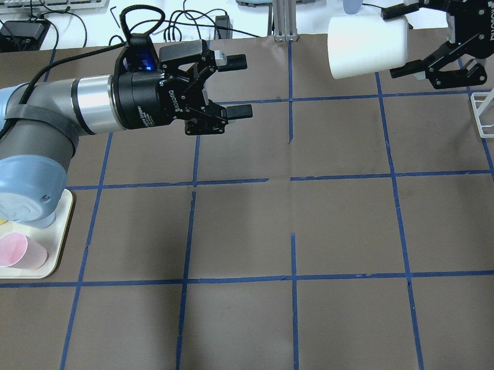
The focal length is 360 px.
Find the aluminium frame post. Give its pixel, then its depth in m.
(285, 11), 0.971 m
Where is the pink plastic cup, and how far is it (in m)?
(13, 249), 0.805 m
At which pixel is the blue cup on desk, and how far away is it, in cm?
(350, 6), 117.9 cm
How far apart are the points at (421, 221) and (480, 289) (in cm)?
18.2
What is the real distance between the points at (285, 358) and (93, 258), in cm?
48.9
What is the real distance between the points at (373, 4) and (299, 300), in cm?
101.2
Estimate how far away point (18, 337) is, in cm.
76.9
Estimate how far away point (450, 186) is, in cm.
85.4
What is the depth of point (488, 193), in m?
0.838
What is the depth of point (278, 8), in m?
0.960
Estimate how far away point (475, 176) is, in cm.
86.3
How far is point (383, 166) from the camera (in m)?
0.885
